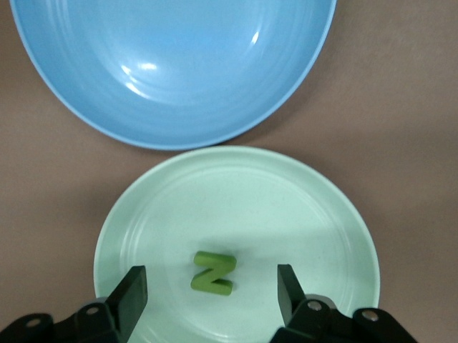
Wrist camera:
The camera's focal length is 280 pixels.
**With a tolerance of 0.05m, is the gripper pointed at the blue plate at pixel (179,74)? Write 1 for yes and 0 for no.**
0

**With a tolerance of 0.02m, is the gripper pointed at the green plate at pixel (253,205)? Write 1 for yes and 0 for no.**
0

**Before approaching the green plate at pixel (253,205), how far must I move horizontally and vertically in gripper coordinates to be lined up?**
Right 2.8cm, then up 3.1cm.

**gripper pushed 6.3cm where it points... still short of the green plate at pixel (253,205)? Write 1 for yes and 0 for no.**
0

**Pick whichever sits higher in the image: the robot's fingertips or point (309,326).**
The robot's fingertips.

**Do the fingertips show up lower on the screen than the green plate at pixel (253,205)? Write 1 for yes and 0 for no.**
1.

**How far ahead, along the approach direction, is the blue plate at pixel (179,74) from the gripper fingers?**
Around 4.5cm.

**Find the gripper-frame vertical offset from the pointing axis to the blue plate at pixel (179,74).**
Up 12.4cm.

